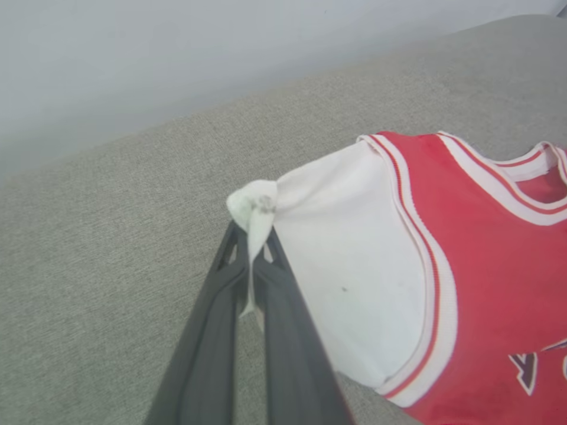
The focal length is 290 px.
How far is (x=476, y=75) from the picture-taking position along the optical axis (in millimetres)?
334

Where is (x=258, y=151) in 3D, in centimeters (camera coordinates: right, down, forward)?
(-2.2, -5.3, 25.2)

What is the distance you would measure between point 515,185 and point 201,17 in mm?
370

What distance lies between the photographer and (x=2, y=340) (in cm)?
16.3

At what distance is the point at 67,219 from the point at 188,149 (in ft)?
0.362

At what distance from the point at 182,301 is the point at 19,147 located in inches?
13.46

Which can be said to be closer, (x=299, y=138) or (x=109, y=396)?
(x=109, y=396)

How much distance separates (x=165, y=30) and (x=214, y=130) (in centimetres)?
16.3

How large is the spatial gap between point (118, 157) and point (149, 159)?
0.097ft

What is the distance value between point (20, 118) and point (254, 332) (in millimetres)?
369

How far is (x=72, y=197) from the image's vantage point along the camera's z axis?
21.8 cm

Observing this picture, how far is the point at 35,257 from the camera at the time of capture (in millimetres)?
190

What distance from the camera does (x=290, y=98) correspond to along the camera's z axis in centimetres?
29.5

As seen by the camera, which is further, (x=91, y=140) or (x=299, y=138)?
(x=91, y=140)

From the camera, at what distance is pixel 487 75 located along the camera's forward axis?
33.7 cm

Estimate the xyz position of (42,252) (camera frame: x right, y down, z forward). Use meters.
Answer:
(-0.172, 0.029, 0.192)

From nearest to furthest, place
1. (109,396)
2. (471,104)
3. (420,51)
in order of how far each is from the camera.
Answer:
(109,396) < (471,104) < (420,51)

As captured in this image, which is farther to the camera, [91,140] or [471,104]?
[91,140]

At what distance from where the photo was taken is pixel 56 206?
8.37 inches

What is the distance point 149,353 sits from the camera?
0.552ft

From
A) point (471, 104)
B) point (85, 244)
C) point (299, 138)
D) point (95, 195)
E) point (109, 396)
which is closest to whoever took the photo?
point (109, 396)

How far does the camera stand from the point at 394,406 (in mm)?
172

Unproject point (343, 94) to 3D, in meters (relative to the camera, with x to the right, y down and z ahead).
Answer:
(0.062, -0.123, 0.300)
